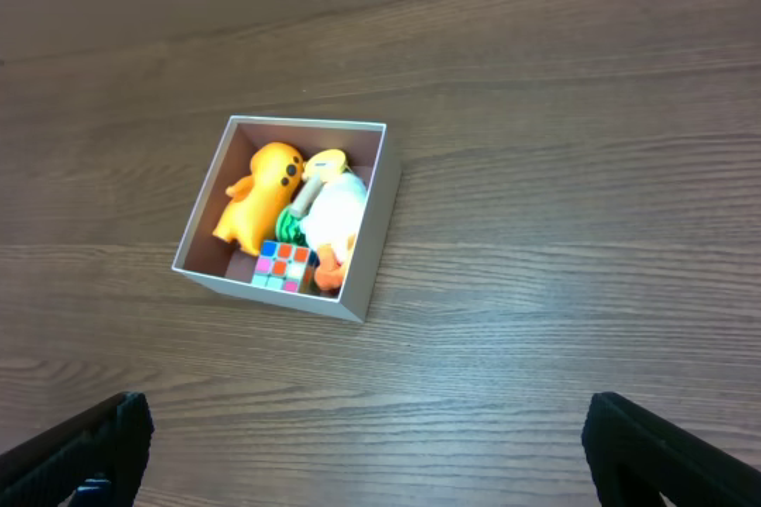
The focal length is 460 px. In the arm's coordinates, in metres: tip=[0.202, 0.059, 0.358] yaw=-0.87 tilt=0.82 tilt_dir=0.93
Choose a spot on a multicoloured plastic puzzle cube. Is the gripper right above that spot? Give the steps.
Multicoloured plastic puzzle cube: pixel (285, 265)
Going straight down, the gripper lands at: (458, 425)
Gap right in the image ~ -0.163 m
Gap up in the image ~ 0.156 m
Image right, in the arm's axes = (cos(yaw), sin(yaw)) = (cos(-0.87), sin(-0.87)) = (0.645, -0.764)
Image up, in the arm's axes = (-sin(yaw), cos(yaw)) = (0.764, 0.645)
Move = gap right * image right + gap up * image up = -0.163 * (0.645, -0.764) + 0.156 * (0.764, 0.645) = (0.014, 0.225) m
Goal = tip + move = (0.202, 0.059) + (0.014, 0.225) = (0.216, 0.284) m
Distance to move = sqrt(0.014**2 + 0.225**2) = 0.225 m
Lined up (within 0.02 m)? 0.225 >= 0.02, so no
